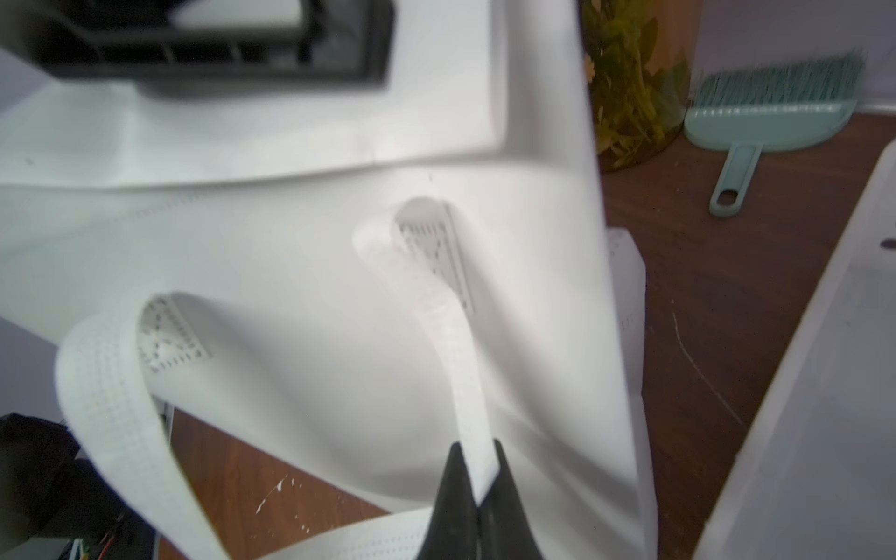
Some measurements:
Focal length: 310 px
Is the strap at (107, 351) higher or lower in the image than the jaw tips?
higher
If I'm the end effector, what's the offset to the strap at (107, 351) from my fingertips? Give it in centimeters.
10.3 to the left, 3.1 up, 0.9 forward
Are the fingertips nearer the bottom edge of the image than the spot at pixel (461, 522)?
no
